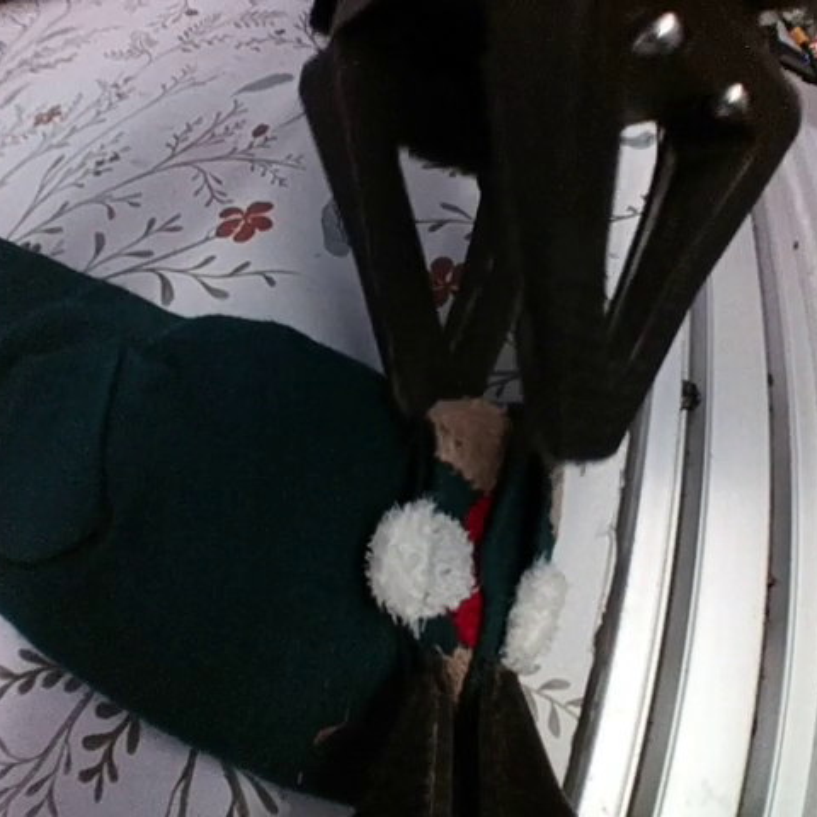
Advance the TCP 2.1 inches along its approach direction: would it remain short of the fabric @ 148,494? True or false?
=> false
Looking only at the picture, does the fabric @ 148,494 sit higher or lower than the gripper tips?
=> higher
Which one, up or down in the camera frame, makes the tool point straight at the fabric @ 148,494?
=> up
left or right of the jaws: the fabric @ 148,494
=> left
